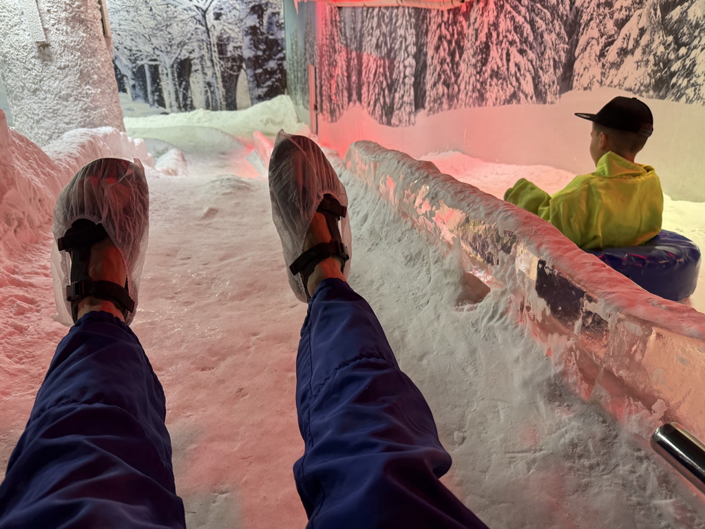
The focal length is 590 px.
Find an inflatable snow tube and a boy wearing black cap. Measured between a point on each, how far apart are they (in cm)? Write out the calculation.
Inflatable snow tube: at (658, 264), depth: about 213.1 cm
Boy wearing black cap: at (606, 188), depth: about 220.5 cm
Difference in the image plane: about 32.3 cm
Depth difference = 220.5 - 213.1 = 7.4 cm
Distance = sqrt(difference in the image plane^2 + depth difference^2) = sqrt(32.3^2 + 7.4^2) = 33.1 cm
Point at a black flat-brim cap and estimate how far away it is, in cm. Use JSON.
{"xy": [624, 116], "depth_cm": 218.7}
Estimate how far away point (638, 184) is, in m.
2.210
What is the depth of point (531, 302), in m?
1.768
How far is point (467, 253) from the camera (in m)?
2.071
